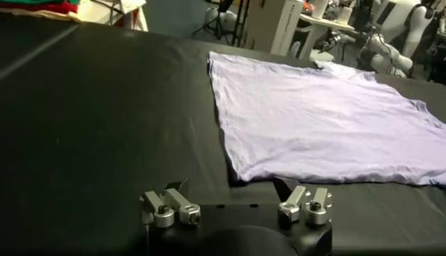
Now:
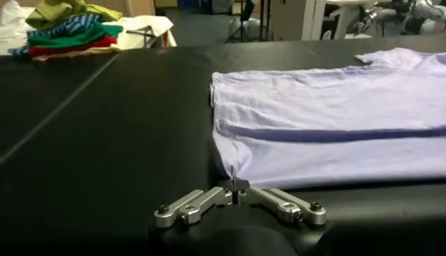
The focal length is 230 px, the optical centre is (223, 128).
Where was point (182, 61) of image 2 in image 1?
[149, 50]
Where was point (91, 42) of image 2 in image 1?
[44, 3]
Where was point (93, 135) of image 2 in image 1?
[34, 122]
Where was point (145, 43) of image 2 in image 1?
[111, 18]
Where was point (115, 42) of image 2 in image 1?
[74, 10]
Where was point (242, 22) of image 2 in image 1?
[219, 13]
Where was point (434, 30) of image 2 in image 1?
[381, 65]
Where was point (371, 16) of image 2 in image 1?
[335, 38]
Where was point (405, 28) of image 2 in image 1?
[360, 56]
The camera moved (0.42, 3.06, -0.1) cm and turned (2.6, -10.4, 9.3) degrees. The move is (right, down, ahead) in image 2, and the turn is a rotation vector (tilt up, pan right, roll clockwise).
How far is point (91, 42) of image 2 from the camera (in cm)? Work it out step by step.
In image 1: (44, 3)
Lens distortion: small
Without the rotation = (44, 3) rotated by (-2.6, 10.4, -9.3) degrees = (92, 53)
Shift in y = 53 − 42 = 11 px
Pixels from centre = 53 − 128 = -75 px
Depth = (focal length × move down − pixels from centre × move ahead) ÷ shift = (230 × 3.06 − (-75) × (-0.1)) ÷ 11 = (703.8 − 7.5) ÷ 11 = 696.3 ÷ 11 = 63.3 cm
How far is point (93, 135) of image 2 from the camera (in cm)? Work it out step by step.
In image 1: (34, 122)
Lens distortion: small
Without the rotation = (34, 122) rotated by (-2.6, 10.4, -9.3) degrees = (97, 157)
Shift in y = 157 − 135 = 22 px
Pixels from centre = 157 − 128 = 29 px
Depth = (focal length × move down − pixels from centre × move ahead) ÷ shift = (230 × 3.06 − 29 × (-0.1)) ÷ 22 = (703.8 − (-2.9)) ÷ 22 = 706.7 ÷ 22 = 32.1 cm
